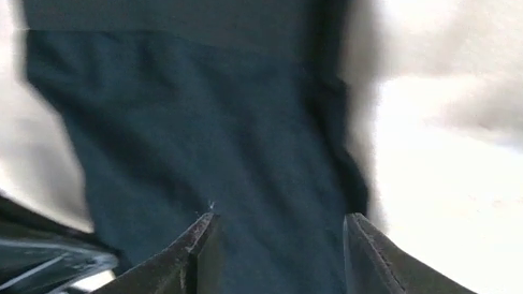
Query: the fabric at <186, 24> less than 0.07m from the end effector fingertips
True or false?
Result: false
